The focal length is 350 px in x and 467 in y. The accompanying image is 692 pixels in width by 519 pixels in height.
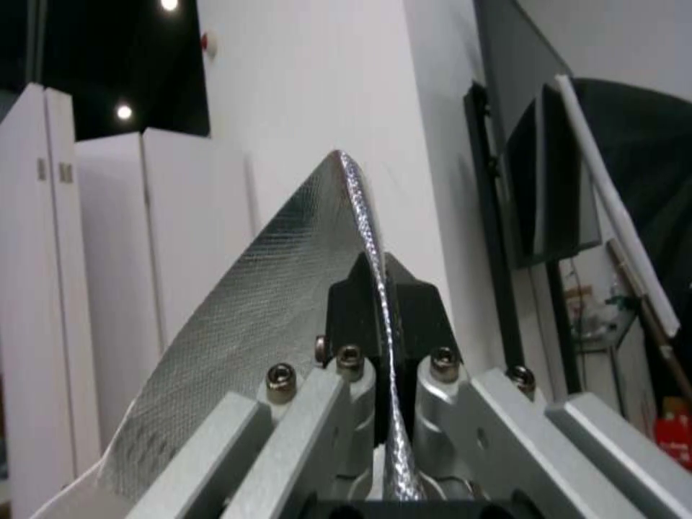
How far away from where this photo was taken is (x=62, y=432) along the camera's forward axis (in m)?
0.839

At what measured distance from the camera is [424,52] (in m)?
1.051

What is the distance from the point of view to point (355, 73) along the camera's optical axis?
3.785 ft

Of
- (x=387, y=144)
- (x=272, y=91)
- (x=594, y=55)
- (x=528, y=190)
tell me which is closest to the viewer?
(x=528, y=190)

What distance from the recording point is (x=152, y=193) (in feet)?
3.541

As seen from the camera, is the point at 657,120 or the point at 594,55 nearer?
the point at 657,120

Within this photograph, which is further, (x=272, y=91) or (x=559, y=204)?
(x=272, y=91)

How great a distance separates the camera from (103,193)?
39.10 inches

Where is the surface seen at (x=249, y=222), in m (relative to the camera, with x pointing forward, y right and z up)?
(1.359, -0.385, 0.116)

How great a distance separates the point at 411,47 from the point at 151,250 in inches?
35.64

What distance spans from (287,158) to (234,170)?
0.674ft

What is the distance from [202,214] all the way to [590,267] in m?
2.434

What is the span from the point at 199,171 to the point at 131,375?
536 millimetres

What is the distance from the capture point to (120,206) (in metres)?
1.022

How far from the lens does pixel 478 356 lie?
0.958m

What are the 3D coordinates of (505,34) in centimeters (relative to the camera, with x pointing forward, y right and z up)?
(95.1, 43.0, 46.9)

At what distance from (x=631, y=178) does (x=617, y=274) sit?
4.874 ft

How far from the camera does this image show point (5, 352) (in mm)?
927

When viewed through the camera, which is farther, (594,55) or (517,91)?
(594,55)

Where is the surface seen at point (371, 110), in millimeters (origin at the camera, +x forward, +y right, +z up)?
(1107, 74, 360)

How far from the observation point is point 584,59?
2.334 metres

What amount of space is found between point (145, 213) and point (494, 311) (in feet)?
3.559

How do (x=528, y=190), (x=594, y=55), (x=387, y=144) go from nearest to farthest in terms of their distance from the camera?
1. (x=528, y=190)
2. (x=387, y=144)
3. (x=594, y=55)
